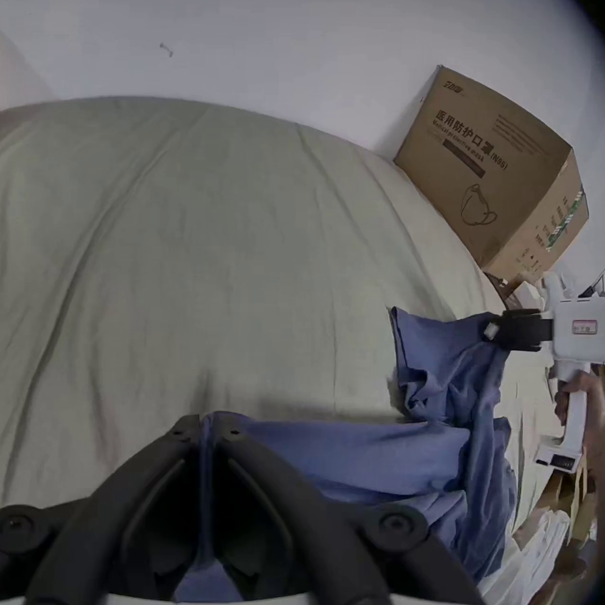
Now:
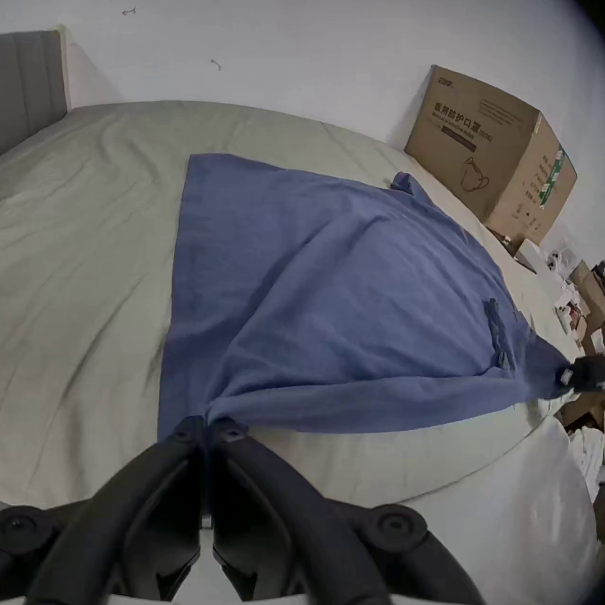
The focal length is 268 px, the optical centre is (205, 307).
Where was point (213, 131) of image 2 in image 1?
[130, 152]
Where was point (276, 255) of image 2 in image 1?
hidden
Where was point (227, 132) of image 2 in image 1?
[151, 151]
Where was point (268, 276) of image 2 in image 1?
hidden
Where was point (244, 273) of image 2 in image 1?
hidden
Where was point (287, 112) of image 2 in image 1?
[253, 110]
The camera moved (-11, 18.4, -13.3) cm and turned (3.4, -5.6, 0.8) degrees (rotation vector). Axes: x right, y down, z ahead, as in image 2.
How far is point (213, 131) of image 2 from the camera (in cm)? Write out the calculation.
Match in image 1: (130, 152)
Lens distortion: too large to triangulate
Estimated depth ≈ 55.6 cm
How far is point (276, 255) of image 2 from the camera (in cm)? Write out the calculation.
Match in image 1: hidden, so can't triangulate
Estimated depth ≈ 28.0 cm
